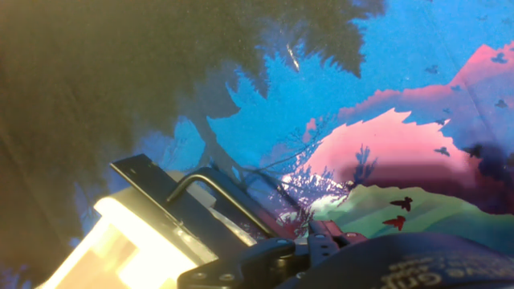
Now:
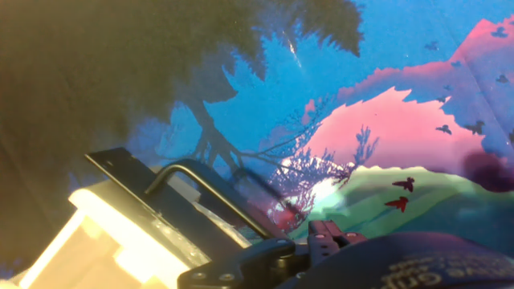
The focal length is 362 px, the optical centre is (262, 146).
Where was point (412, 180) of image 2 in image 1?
[410, 199]
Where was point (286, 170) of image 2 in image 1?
[286, 186]
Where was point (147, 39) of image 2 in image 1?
[152, 55]
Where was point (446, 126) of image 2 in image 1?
[444, 148]
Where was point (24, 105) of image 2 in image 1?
[31, 115]
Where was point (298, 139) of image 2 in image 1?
[298, 156]
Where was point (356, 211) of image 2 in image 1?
[355, 228]
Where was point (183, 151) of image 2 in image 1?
[186, 165]
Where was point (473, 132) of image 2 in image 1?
[471, 155]
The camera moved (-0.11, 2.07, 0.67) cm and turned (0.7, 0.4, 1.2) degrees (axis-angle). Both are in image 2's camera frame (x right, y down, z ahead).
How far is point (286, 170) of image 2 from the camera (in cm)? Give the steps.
Match in image 1: (286, 186)
Lens distortion: small
Corrected for the turn = (286, 186) rotated by (-0.7, -0.4, -1.2) degrees = (284, 190)
Disparity in y = 190 - 170 = 20 px
Pixels from centre = 190 - 146 = 44 px
Depth = (focal length * move down - pixels from centre * move ahead) / disparity = (362 * 2.07 - 44 * 0.67) / 20 = (749.34 - 29.48) / 20 = 719.86 / 20 = 36.0 cm
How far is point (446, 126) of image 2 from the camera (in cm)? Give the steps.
Match in image 1: (444, 148)
Lens distortion: small
Corrected for the turn = (444, 148) rotated by (-0.7, -0.4, -1.2) degrees = (441, 149)
Disparity in y = 149 - 126 = 23 px
Pixels from centre = 149 - 146 = 3 px
Depth = (focal length * move down - pixels from centre * move ahead) / disparity = (362 * 2.07 - 3 * 0.67) / 23 = (749.34 - 2.01) / 23 = 747.33 / 23 = 32.5 cm
